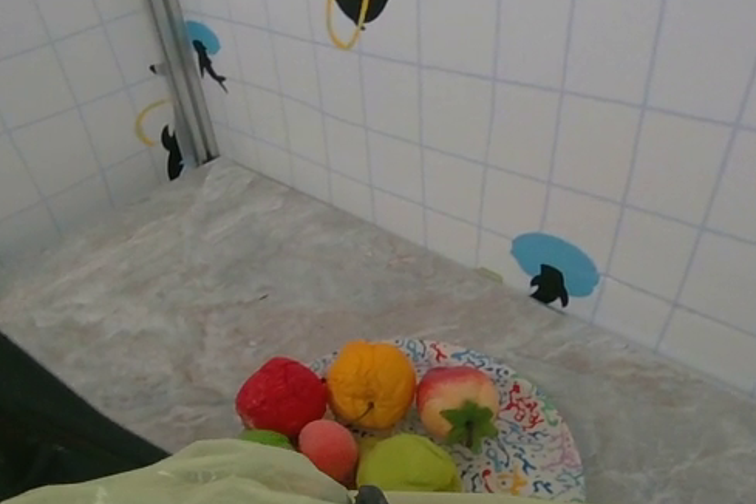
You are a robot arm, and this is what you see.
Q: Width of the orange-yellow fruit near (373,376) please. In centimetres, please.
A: 6.5 centimetres
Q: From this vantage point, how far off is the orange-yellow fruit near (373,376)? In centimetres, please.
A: 43.9 centimetres
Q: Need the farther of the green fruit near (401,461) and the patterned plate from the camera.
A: The patterned plate
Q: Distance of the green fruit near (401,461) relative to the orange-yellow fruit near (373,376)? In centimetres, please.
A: 8.0 centimetres
